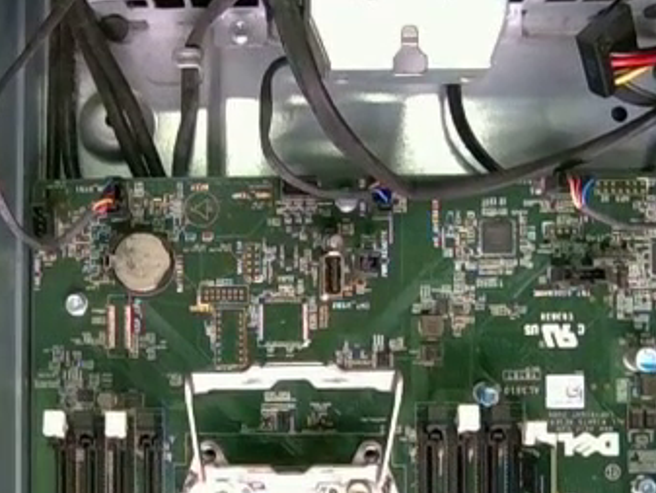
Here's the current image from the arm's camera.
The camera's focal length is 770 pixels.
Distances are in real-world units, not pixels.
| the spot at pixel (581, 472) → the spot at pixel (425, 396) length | 2.3 inches |
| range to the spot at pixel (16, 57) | 10.2 inches |
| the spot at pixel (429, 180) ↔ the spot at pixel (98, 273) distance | 4.6 inches |
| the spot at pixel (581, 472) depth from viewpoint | 10.5 inches |
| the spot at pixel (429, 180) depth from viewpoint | 10.5 inches |
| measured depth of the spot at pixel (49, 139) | 11.0 inches |
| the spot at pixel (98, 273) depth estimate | 10.3 inches |
